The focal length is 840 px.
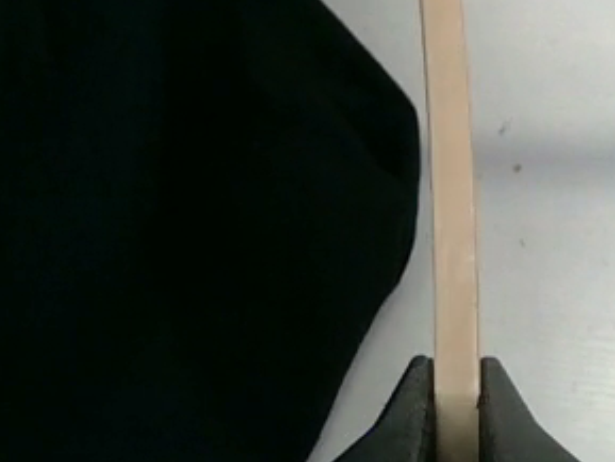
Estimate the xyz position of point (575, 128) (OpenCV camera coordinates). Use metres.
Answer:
(0.164, -0.063, 0.499)

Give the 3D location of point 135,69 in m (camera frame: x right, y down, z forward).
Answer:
(-0.066, -0.063, 0.350)

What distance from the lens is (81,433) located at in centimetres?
32.0

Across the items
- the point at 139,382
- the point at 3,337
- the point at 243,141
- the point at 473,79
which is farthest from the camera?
the point at 473,79

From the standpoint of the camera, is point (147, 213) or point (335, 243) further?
point (335, 243)

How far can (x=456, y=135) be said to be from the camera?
0.464 ft

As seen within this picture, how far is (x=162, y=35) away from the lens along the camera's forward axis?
377 mm

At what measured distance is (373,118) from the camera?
51.2 centimetres

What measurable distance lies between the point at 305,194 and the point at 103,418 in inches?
6.66

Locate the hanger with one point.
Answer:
[443, 60]

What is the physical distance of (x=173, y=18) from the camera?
39.1cm

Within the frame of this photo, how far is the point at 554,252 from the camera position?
18.96 inches

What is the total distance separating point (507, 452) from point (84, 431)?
0.250 m

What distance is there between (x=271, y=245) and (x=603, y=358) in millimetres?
197

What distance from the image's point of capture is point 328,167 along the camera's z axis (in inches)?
18.44

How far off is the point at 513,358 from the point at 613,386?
0.059m

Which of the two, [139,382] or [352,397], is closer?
[139,382]

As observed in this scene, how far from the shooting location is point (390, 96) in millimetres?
525
